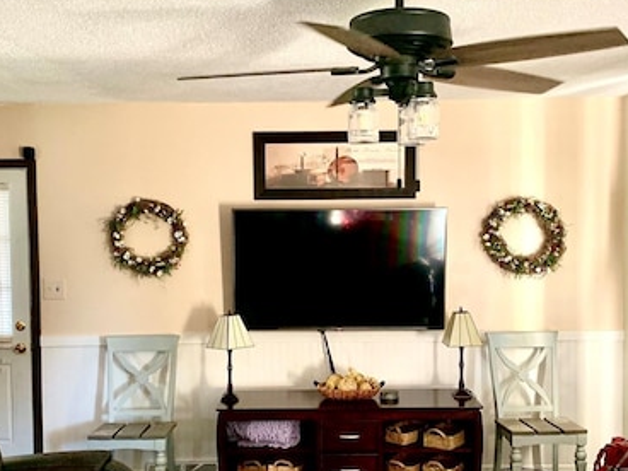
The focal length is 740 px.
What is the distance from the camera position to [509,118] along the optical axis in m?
4.87

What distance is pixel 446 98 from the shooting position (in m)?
4.74

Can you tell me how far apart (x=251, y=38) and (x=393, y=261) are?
6.43ft

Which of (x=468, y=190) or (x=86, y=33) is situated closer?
(x=86, y=33)

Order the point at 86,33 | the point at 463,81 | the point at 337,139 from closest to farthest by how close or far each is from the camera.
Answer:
the point at 463,81 < the point at 86,33 < the point at 337,139

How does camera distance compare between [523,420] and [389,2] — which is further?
[523,420]

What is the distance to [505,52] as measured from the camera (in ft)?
7.15

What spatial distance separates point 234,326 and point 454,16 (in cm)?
234

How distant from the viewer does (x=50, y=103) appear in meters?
4.81

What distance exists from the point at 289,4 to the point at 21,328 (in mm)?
3147

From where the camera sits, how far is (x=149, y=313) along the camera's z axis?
484cm

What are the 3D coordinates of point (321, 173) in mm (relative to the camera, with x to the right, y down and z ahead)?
(50, -399, 4813)

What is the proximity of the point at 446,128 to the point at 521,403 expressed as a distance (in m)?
1.86

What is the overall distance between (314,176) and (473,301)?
132cm

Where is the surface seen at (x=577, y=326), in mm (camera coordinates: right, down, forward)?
(1746, 606, 4869)

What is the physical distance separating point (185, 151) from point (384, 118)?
1.31 metres

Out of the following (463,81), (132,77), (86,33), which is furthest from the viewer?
(132,77)

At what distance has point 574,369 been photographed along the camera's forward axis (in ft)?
16.0

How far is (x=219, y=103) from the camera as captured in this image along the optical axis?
4.82 m

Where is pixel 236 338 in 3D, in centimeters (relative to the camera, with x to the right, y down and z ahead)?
(-47, 63, 446)

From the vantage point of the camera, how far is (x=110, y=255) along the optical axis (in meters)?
4.83

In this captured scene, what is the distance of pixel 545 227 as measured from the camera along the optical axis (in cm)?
479

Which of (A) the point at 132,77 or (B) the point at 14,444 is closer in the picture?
(A) the point at 132,77
